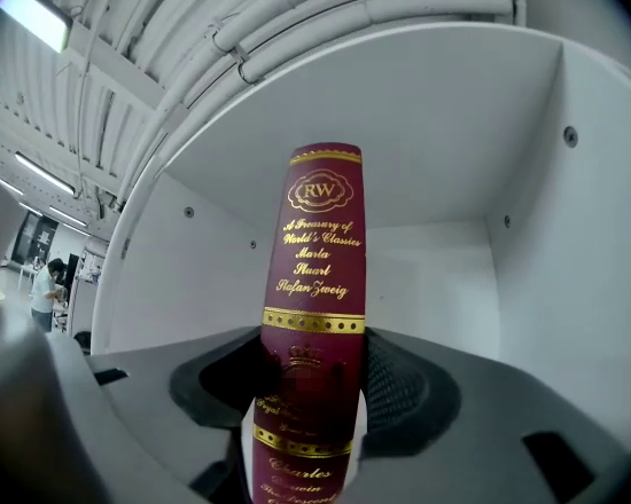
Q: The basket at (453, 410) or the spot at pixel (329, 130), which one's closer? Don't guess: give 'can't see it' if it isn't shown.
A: can't see it
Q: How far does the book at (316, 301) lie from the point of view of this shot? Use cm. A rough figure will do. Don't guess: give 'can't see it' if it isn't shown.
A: ~8 centimeters.
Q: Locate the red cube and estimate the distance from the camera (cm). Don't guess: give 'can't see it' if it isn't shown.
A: can't see it
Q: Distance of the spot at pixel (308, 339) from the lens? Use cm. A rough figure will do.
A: ~8 centimeters.
